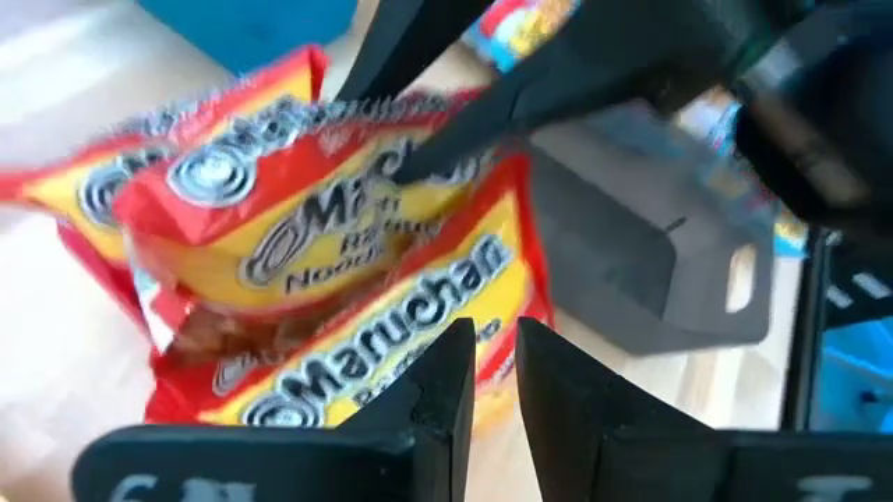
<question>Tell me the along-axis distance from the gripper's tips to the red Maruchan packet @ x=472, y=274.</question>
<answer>Approximately 4.2 cm.</answer>
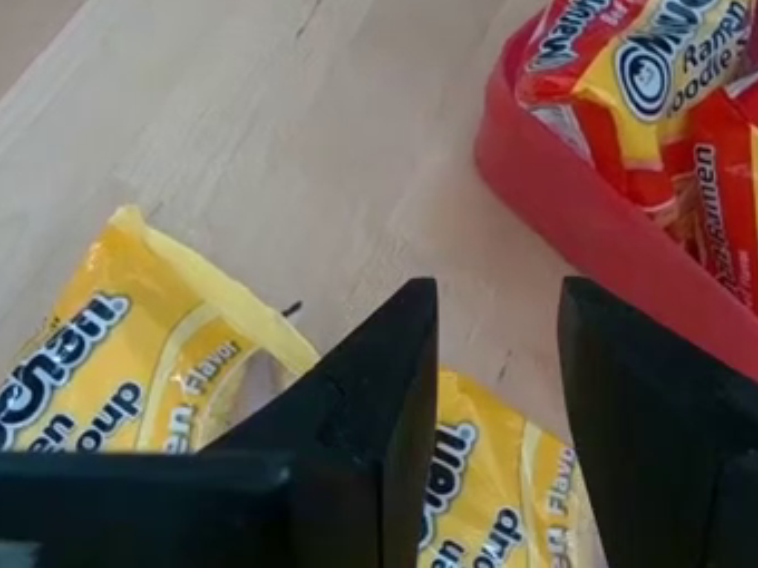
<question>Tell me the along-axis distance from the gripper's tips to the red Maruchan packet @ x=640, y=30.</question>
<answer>Approximately 12.5 cm.</answer>
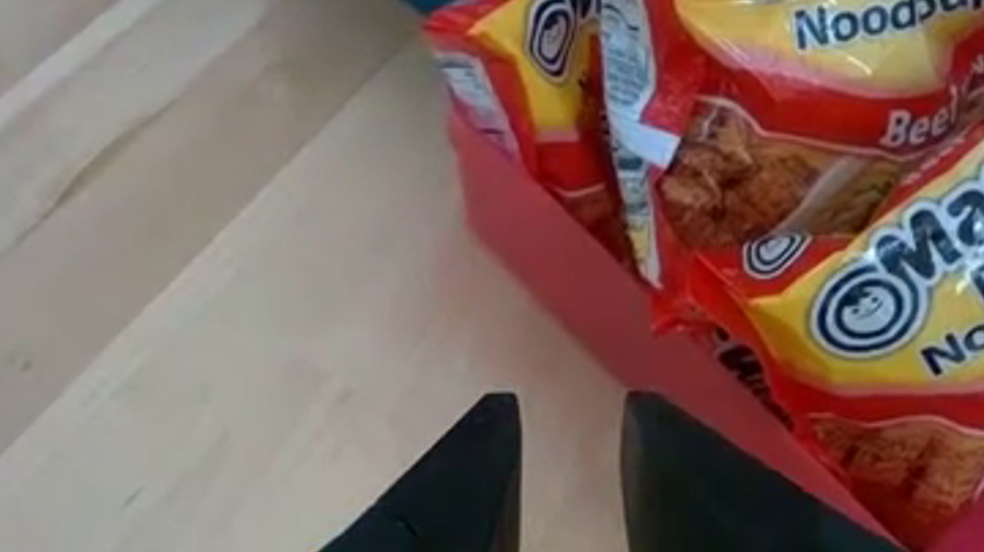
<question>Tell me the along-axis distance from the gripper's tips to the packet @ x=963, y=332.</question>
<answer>Approximately 7.1 cm.</answer>
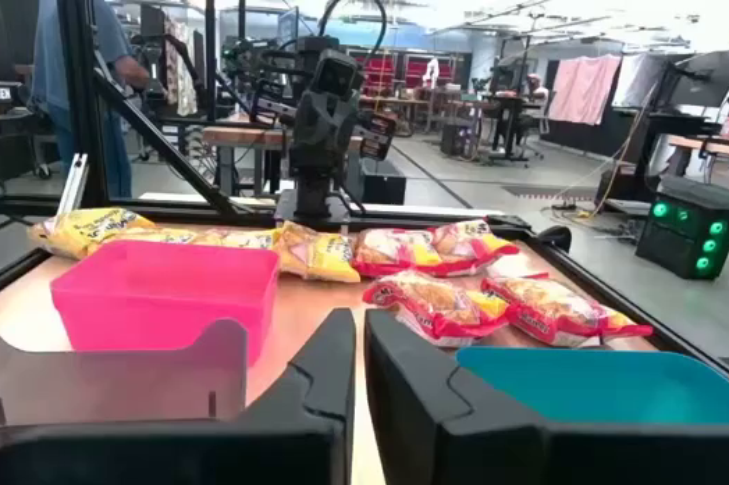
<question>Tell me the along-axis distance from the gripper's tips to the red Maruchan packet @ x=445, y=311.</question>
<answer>Approximately 28.5 cm.</answer>
